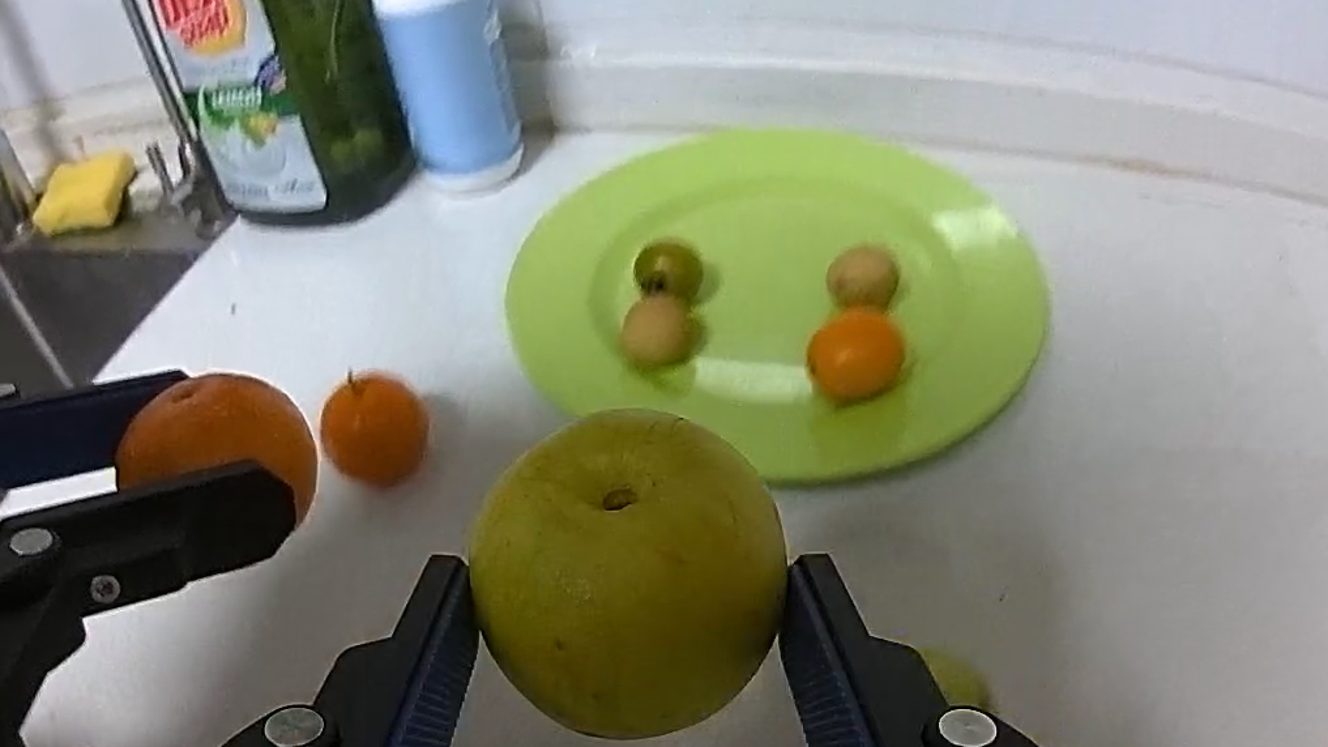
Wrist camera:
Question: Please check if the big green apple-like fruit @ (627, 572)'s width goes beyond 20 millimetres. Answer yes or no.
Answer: yes

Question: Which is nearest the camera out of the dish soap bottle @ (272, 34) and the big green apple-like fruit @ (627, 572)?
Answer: The big green apple-like fruit, I think.

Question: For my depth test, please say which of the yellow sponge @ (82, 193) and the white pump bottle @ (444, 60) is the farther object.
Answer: It's the yellow sponge.

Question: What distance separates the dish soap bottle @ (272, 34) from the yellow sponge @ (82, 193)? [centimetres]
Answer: Somewhere around 30.6 centimetres.

